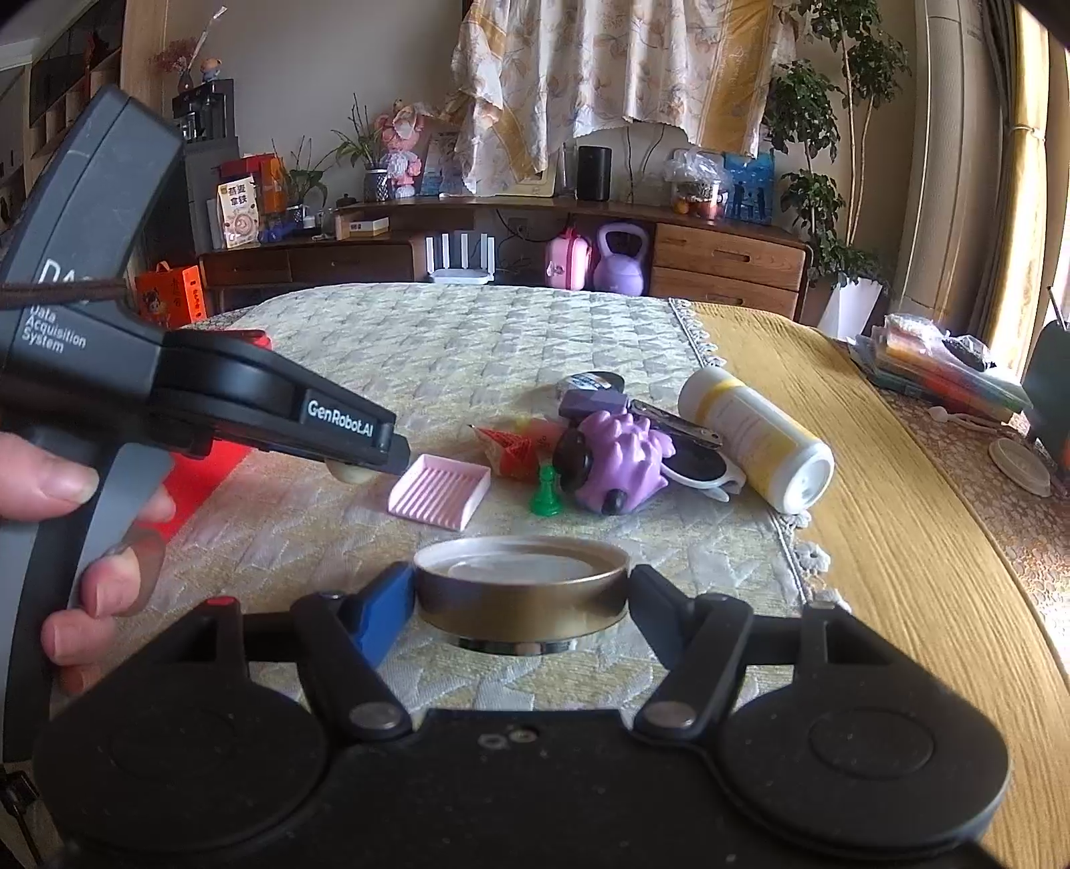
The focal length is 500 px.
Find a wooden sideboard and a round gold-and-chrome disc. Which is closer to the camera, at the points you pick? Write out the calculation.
Wooden sideboard: at (703, 261), depth ≈ 143.0 cm
Round gold-and-chrome disc: at (507, 595), depth ≈ 11.1 cm
Compare the depths: 11.1 < 143.0
Answer: round gold-and-chrome disc
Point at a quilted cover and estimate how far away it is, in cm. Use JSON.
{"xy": [451, 357], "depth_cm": 41.5}
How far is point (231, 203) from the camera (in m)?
1.753
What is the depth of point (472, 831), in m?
0.038
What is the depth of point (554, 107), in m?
1.449
